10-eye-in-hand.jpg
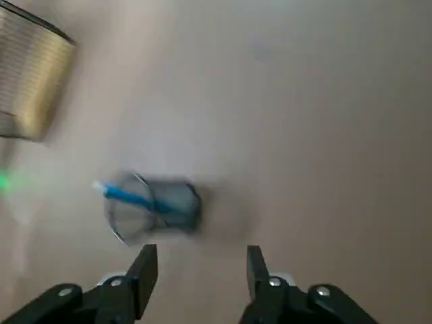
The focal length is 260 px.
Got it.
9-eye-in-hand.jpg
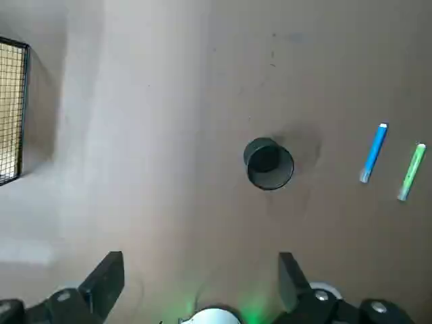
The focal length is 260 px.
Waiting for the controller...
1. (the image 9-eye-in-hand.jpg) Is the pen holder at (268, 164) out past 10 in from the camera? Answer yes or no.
Yes.
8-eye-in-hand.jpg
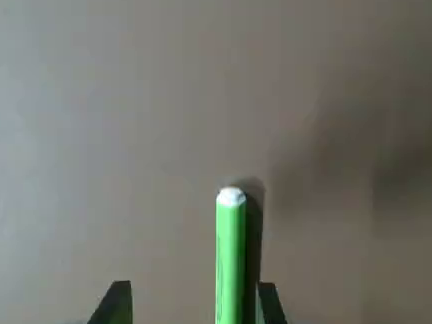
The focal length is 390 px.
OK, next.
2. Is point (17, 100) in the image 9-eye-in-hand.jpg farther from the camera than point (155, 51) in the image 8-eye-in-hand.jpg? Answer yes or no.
Yes.
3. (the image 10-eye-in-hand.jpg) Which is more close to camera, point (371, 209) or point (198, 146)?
Point (371, 209).
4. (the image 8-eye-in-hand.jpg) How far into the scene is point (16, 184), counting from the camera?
~8.5 in.
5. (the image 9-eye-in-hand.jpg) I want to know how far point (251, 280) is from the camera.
~26.4 in.
